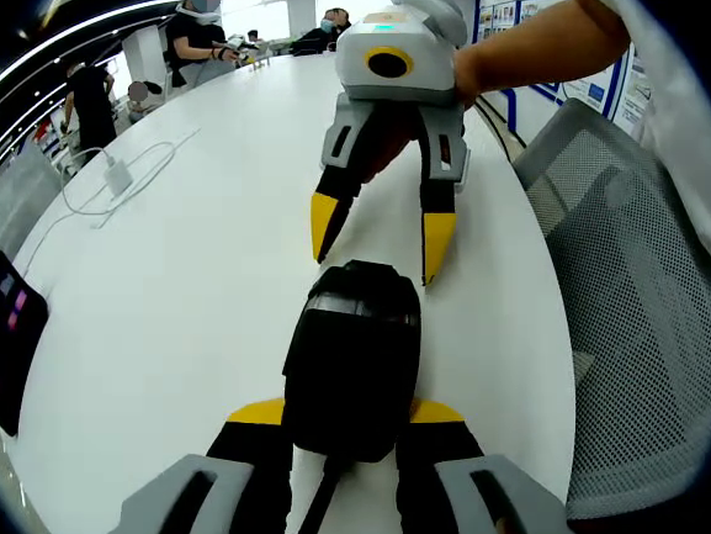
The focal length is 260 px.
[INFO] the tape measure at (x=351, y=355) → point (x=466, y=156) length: 15.4 centimetres
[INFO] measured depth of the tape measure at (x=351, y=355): 7.3 centimetres
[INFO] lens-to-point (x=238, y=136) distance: 37.8 centimetres
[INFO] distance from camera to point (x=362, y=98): 16.0 centimetres
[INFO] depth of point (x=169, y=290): 18.9 centimetres
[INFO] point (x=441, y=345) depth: 16.5 centimetres
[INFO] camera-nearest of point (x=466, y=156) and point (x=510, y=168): Point (x=466, y=156)
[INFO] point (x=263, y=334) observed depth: 16.9 centimetres
